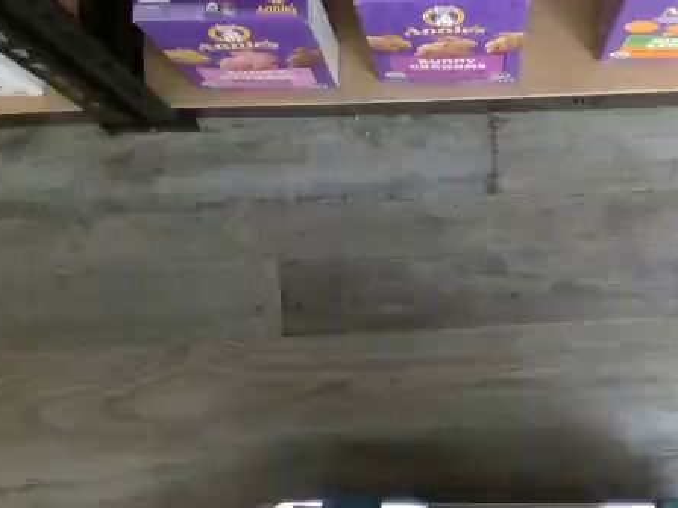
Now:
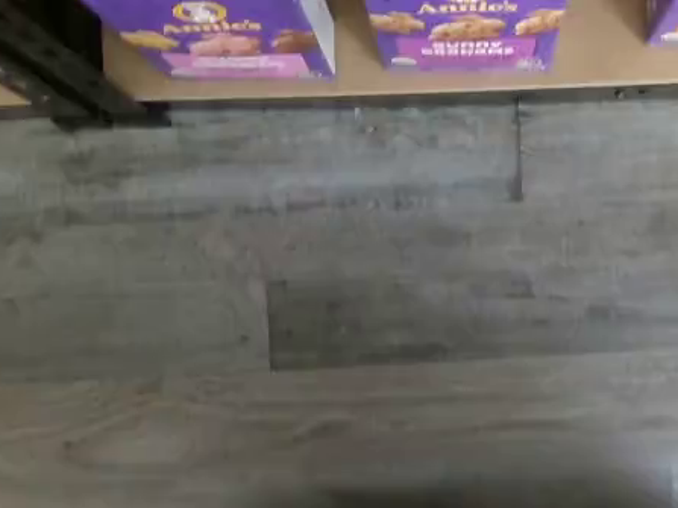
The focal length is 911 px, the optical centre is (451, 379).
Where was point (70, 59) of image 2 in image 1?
[123, 71]
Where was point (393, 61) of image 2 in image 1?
[387, 75]
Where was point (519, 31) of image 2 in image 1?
[489, 49]
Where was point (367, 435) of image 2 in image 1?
[365, 392]
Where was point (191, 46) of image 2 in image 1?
[221, 61]
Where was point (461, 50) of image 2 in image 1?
[442, 65]
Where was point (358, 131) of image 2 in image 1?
[358, 134]
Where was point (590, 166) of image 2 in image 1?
[555, 163]
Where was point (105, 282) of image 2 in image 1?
[143, 262]
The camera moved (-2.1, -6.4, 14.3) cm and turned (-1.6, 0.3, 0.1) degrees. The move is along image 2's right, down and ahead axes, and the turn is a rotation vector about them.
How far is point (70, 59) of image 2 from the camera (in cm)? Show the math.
Match in image 1: (123, 71)
Lens distortion: small
Corrected for the turn = (123, 71) rotated by (1.6, -0.3, -0.1) degrees = (114, 42)
Parallax in x = 114 - 70 = 44 px
Pixels from centre = 114 - 451 = -337 px
Depth = (focal length * move right - pixels from centre * move ahead) / parallax = (911 * (-2.1) - (-337) * 14.3) / 44 = (-1913.1 - (-4819.1)) / 44 = 2906 / 44 = 66.0 cm
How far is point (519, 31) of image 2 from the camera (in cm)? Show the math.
Match in image 1: (489, 49)
Lens distortion: small
Corrected for the turn = (489, 49) rotated by (1.6, -0.3, -0.1) degrees = (484, 20)
Parallax in x = 484 - 519 = -35 px
Pixels from centre = 484 - 451 = 33 px
Depth = (focal length * move right - pixels from centre * move ahead) / parallax = (911 * (-2.1) - 33 * 14.3) / (-35) = (-1913.1 - 471.9) / (-35) = -2385 / (-35) = 68.1 cm
